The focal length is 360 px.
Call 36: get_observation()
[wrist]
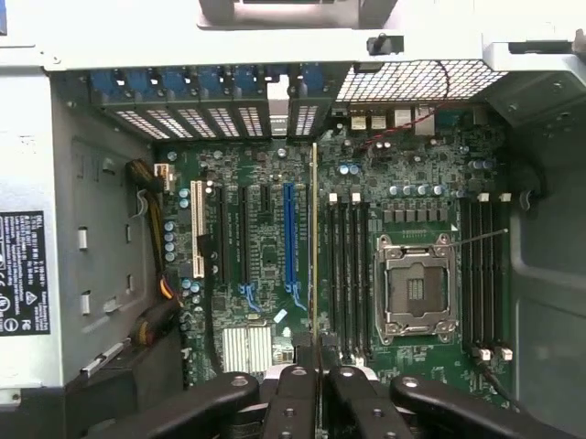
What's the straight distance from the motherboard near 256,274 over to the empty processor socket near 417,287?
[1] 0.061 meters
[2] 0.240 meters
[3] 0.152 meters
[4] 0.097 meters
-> 3
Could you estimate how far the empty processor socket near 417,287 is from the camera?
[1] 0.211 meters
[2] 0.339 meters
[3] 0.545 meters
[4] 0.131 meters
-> 2
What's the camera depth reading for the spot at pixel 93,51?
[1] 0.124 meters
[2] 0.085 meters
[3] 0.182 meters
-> 3
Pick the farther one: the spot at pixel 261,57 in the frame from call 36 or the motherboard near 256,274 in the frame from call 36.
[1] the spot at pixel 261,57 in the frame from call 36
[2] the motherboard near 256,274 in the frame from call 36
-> 2
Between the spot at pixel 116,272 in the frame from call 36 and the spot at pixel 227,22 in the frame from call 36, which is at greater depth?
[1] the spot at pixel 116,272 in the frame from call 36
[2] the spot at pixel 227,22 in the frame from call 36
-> 2
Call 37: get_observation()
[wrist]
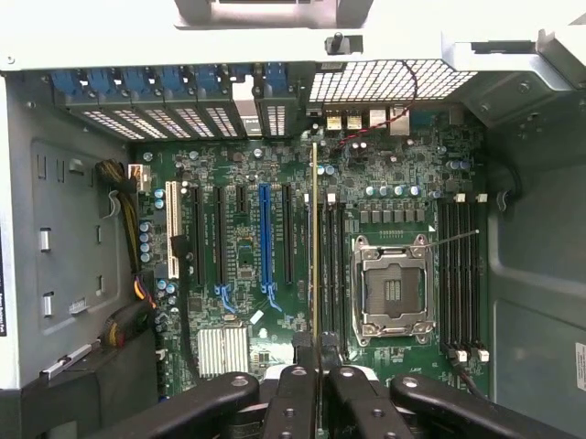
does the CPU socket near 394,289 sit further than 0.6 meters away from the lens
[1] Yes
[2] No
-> 2
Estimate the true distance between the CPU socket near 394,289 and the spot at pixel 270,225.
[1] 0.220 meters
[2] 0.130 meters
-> 2
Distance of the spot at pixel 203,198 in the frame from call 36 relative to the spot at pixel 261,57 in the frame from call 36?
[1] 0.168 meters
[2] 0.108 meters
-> 1
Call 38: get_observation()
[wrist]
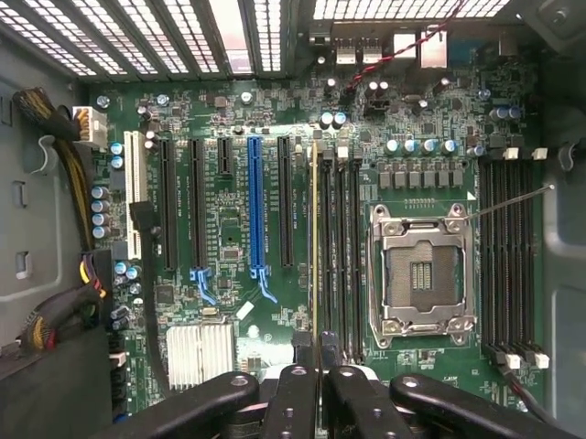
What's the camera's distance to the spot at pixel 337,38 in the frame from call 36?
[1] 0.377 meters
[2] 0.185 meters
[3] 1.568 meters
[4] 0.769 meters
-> 2
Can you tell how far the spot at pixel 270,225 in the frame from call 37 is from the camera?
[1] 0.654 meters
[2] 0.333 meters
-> 2
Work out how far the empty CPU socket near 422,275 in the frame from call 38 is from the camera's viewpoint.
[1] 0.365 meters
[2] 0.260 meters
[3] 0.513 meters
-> 2
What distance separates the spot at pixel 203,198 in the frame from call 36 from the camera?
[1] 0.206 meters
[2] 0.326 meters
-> 2
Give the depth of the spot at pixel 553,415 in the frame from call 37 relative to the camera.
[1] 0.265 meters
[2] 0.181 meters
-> 1
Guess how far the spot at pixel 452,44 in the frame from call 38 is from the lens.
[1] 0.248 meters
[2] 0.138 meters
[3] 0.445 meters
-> 1
